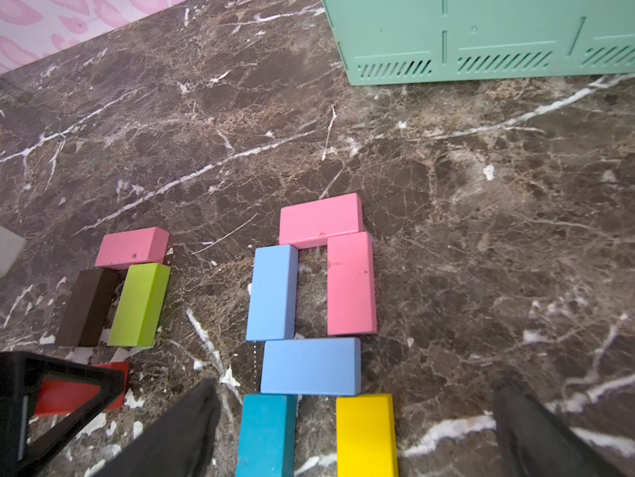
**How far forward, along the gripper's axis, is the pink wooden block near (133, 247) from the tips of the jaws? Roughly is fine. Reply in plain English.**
For the fingertips to be even with the pink wooden block near (133, 247), the arm must advance 15 cm.

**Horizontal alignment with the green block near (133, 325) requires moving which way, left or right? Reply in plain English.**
Relative to my fingers, the green block near (133, 325) is on my left.

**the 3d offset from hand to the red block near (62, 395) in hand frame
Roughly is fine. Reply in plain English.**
The three-part move needed to put the fingertips on the red block near (62, 395) is 21 cm to the left, 10 cm down and 7 cm forward.

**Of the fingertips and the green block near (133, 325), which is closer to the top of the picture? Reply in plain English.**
The green block near (133, 325) is closer to the top edge than the fingertips.

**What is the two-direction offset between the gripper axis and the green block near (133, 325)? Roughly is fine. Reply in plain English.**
The sideways and vertical offset from the gripper's axis to the green block near (133, 325) is 17 cm to the left and 7 cm down.

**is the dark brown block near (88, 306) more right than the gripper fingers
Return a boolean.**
false

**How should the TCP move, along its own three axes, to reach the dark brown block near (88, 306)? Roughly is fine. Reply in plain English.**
The hand-frame displacement from the fingertips to the dark brown block near (88, 306) is 22 cm to the left, 7 cm down and 12 cm forward.

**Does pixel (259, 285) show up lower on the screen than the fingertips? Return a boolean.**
False.

